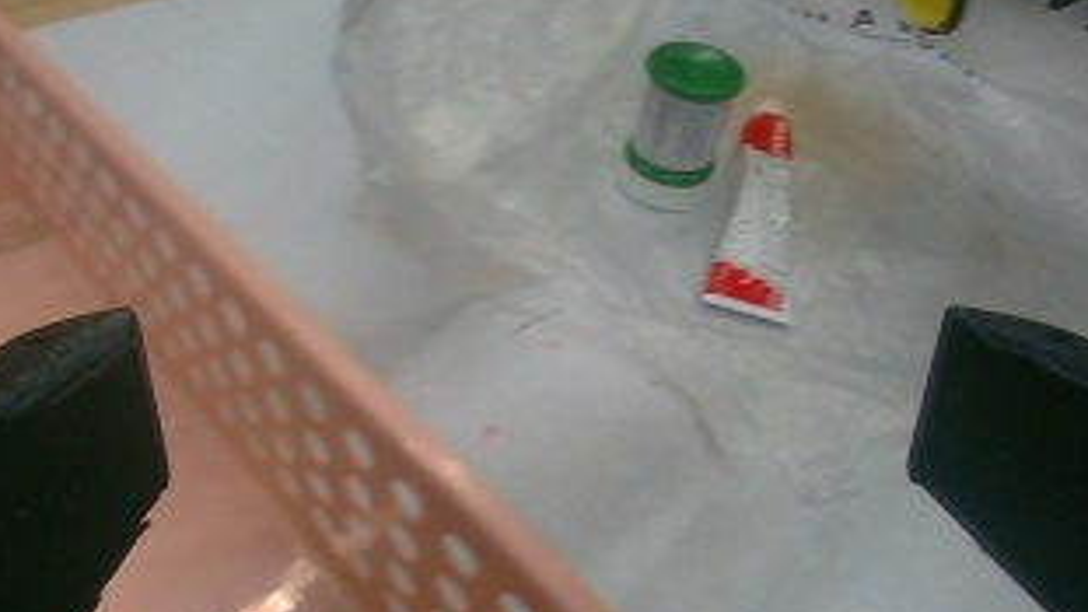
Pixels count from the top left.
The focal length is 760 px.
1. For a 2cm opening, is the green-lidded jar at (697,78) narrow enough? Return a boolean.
false
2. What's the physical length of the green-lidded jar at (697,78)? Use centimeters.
6.3cm
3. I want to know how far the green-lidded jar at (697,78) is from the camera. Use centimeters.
28.7cm
